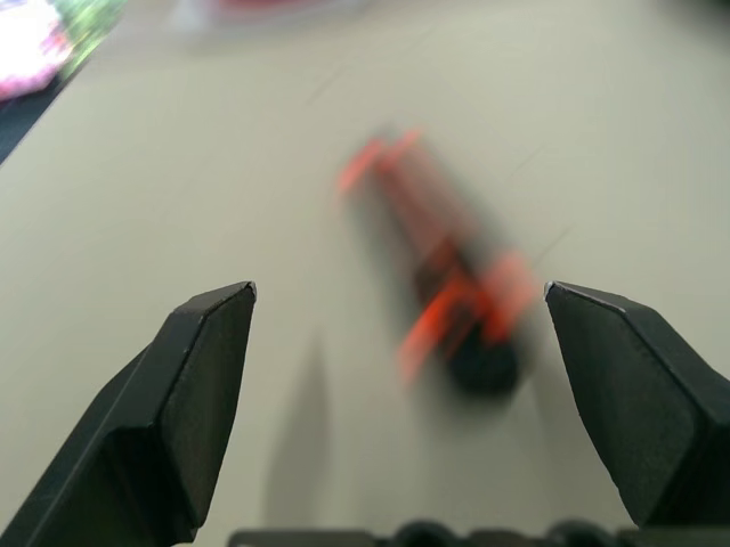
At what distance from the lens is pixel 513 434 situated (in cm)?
11.7

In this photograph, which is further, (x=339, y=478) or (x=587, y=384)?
(x=339, y=478)

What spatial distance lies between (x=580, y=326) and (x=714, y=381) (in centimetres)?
2.8

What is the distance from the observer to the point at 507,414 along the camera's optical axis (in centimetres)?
12.2

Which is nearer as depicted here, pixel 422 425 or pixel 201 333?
pixel 201 333

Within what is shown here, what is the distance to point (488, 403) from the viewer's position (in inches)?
4.94

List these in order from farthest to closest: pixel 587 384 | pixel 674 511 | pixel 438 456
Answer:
pixel 438 456 → pixel 587 384 → pixel 674 511

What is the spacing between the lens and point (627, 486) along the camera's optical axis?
7.3 cm

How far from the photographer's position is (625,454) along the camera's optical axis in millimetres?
74

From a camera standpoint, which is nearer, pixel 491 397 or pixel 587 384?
pixel 587 384

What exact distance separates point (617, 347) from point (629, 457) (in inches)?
0.71

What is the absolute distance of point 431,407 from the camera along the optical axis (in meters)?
0.128

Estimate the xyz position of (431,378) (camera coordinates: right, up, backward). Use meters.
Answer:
(0.020, -0.031, -0.133)

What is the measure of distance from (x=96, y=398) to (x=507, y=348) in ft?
0.350

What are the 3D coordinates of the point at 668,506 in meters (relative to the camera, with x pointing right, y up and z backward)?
(0.044, -0.034, -0.065)

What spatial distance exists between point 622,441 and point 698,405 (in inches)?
0.72

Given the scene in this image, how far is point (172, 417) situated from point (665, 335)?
0.075m

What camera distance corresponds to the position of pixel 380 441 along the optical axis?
12.5cm

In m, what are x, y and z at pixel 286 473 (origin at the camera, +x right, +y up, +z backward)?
(-0.021, -0.054, -0.123)

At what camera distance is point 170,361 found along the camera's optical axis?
6.6 cm

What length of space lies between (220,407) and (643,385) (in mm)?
69

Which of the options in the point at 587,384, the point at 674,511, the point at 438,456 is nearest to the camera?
the point at 674,511

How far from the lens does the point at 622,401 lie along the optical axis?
74mm
